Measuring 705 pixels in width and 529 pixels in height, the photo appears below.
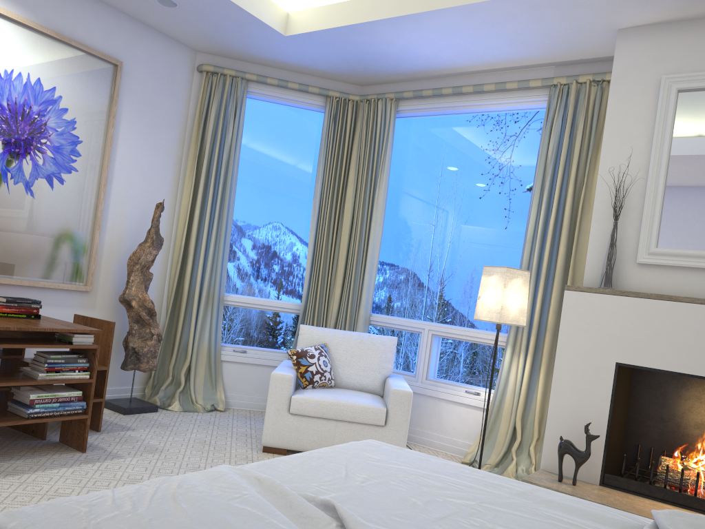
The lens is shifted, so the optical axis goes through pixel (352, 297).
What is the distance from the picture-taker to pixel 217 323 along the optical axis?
436 centimetres

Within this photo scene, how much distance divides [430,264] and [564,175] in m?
1.06

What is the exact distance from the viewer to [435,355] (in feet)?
13.4

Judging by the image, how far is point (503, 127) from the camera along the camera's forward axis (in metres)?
4.00

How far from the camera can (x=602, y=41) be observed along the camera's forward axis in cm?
336

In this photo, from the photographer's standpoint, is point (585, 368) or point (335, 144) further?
point (335, 144)

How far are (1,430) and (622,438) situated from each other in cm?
329

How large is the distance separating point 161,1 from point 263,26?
0.60m

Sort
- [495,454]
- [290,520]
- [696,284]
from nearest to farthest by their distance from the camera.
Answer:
[290,520], [696,284], [495,454]

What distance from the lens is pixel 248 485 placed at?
46.1 inches

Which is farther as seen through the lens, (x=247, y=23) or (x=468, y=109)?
(x=468, y=109)

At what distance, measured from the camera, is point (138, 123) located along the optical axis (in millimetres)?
4019

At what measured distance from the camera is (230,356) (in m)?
4.43

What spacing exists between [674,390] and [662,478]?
522 mm

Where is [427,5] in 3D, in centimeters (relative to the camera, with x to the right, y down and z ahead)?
(40, -157, 328)

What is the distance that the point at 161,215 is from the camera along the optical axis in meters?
4.24

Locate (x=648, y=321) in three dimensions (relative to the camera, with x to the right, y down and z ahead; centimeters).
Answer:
(142, 11, 292)

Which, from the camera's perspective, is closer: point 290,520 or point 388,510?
point 290,520

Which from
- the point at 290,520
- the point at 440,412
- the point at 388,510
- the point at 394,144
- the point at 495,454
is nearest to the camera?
the point at 290,520

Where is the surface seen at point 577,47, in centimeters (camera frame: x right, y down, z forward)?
(128, -142, 347)

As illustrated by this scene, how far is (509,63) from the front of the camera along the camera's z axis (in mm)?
3813

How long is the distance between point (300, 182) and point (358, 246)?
671 mm

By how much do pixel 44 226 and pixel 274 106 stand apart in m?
1.85
